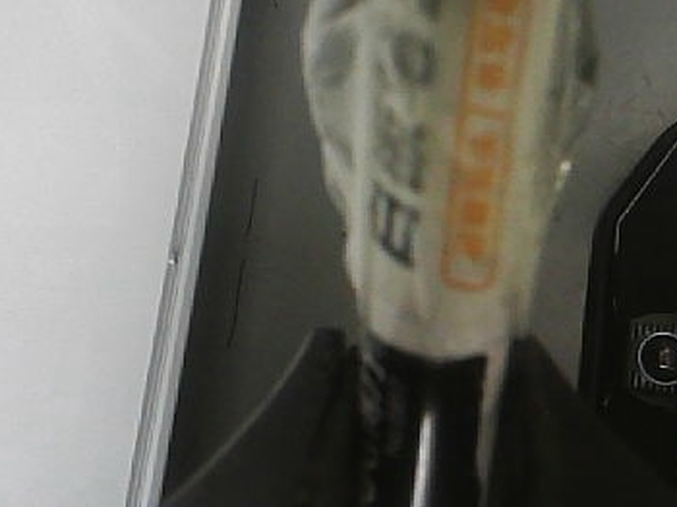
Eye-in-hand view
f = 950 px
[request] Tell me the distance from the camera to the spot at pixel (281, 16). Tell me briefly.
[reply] It's about 115.4 centimetres away.
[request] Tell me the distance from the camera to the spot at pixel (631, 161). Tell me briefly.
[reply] It's about 105.8 centimetres away.
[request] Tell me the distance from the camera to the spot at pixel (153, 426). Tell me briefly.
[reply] It's about 43.9 centimetres away.
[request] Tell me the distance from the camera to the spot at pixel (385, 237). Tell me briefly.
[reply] It's about 8.9 centimetres away.
